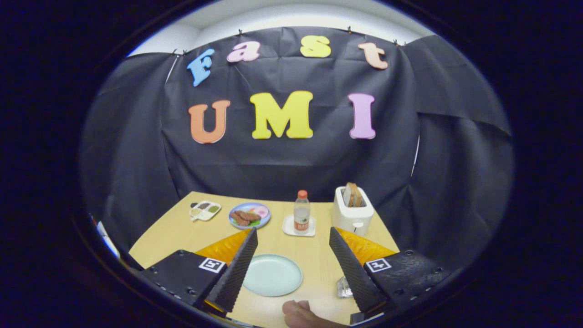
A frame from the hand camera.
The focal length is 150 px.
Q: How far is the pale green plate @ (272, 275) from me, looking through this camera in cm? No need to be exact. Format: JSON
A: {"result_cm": 33}
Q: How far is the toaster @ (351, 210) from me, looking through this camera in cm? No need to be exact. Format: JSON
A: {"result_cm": 44}
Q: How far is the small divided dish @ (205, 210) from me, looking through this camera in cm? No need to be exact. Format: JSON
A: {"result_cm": 63}
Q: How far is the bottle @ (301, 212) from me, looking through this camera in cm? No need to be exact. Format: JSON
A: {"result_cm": 49}
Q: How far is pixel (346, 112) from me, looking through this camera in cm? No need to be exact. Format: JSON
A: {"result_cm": 74}
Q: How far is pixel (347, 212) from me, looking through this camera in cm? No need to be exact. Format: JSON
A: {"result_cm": 44}
